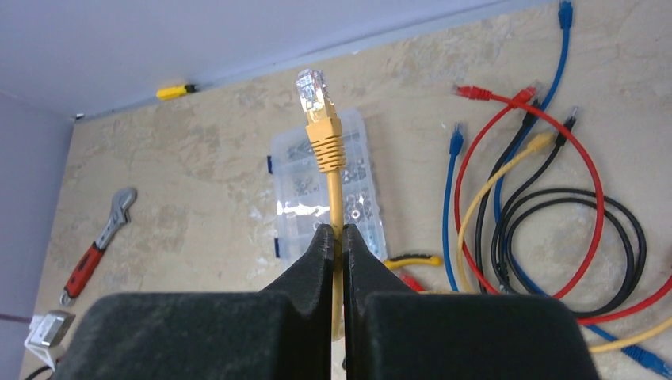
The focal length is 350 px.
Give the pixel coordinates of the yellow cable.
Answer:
[336,198]

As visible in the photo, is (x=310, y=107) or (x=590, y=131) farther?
(x=590, y=131)

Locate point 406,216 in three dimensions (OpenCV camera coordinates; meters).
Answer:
(0.079, 0.027, 0.430)

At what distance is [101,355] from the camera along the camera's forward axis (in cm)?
3.0

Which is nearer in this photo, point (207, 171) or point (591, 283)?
point (591, 283)

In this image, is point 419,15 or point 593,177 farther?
point 419,15

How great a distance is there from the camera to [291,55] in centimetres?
56.5

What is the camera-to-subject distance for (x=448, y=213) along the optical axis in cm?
41.0

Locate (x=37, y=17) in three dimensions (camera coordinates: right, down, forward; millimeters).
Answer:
(-452, -262, 505)

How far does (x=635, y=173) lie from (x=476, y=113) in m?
0.172

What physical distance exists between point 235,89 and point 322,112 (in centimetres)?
51.6

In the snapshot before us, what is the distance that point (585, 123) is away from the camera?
0.374 meters

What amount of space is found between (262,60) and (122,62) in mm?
259

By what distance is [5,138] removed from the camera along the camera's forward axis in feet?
2.324

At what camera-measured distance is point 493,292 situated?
1.186 ft

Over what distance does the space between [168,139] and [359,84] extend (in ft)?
1.249

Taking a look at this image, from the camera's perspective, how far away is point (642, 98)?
0.358 meters

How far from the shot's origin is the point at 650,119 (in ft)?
1.152
